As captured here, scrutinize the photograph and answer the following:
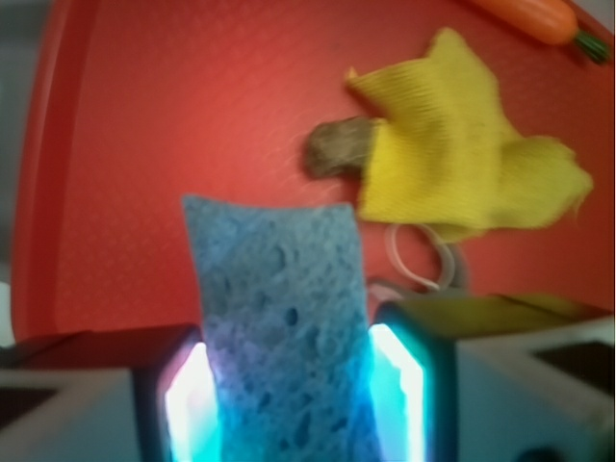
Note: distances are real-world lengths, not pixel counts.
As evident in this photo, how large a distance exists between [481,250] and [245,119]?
0.152 meters

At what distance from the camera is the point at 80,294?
0.542 ft

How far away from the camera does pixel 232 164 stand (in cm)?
16.3

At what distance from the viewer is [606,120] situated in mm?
181

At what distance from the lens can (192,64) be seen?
0.155 meters

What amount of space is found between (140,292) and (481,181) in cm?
17.6

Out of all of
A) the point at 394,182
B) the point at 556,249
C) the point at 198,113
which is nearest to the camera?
the point at 394,182

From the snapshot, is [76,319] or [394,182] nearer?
[394,182]

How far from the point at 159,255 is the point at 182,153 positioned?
0.179 feet

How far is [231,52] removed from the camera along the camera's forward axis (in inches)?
6.14

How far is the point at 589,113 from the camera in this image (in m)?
0.179

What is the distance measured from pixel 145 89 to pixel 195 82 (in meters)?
0.025

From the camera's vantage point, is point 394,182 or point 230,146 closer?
point 394,182

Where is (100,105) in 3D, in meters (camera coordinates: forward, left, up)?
(0.154, 0.097, 0.066)

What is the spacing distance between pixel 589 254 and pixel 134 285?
0.280 metres

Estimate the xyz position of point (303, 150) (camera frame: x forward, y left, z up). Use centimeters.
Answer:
(16.5, -0.6, 4.4)

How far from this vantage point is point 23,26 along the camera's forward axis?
0.480 ft

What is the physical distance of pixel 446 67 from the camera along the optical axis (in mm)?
152

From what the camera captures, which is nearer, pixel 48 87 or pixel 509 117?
pixel 48 87

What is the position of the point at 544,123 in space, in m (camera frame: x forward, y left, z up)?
(0.177, -0.150, 0.067)

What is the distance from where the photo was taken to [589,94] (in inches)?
7.00

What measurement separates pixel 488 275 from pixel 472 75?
0.368 ft

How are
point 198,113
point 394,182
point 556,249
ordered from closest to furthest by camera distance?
point 394,182
point 198,113
point 556,249
